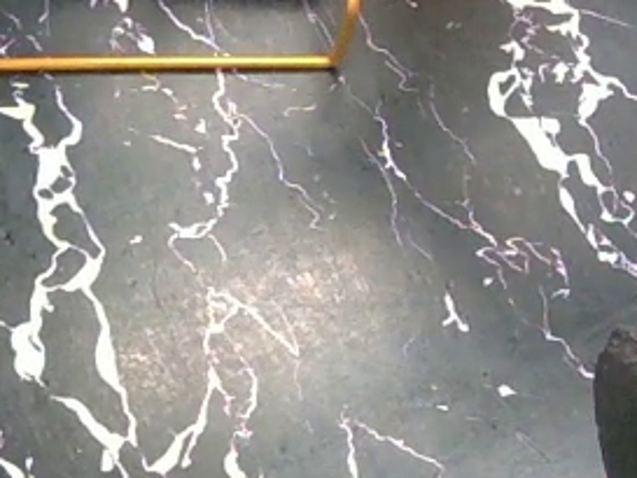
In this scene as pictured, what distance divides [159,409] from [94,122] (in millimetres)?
115

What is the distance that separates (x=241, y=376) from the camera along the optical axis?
1.233ft

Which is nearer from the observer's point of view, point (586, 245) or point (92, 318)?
point (92, 318)

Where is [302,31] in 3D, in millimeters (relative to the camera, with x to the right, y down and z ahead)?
(-7, -86, 417)

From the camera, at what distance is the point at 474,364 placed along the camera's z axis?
1.273ft

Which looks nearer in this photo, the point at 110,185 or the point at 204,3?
the point at 110,185

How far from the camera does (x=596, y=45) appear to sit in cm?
43.3

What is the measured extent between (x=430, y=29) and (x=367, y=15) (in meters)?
0.027

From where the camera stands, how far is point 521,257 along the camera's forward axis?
402mm

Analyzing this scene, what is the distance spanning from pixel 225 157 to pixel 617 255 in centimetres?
16.2

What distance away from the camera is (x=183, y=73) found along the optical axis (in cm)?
40.6

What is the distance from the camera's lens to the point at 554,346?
15.51 inches

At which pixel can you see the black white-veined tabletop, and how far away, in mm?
(316, 264), 391 mm

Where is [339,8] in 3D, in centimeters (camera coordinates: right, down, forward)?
(0.9, -9.7, 42.3)

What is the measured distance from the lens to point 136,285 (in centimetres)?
38.0

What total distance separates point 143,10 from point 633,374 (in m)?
0.321

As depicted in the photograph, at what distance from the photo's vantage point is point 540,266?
1.320 ft

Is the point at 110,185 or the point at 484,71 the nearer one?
the point at 110,185
